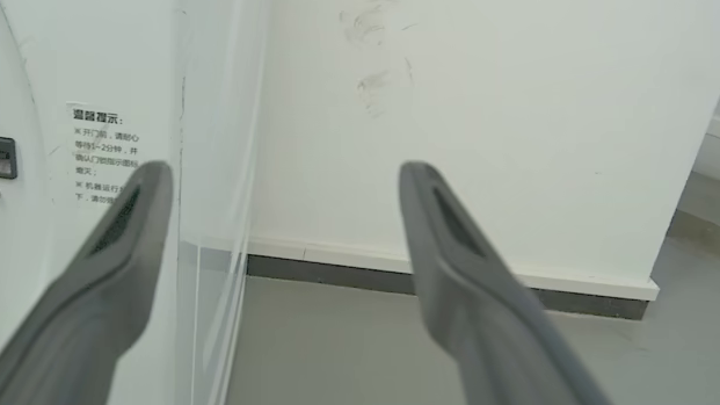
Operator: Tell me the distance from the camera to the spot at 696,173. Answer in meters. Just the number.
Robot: 1.53
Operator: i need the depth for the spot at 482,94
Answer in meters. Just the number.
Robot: 0.89
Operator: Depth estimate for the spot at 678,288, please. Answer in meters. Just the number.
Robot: 1.18
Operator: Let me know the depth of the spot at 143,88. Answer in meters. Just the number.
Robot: 0.24
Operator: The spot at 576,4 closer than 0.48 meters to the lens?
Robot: No
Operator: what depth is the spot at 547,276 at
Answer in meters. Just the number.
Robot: 1.03
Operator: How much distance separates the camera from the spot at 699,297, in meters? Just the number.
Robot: 1.17
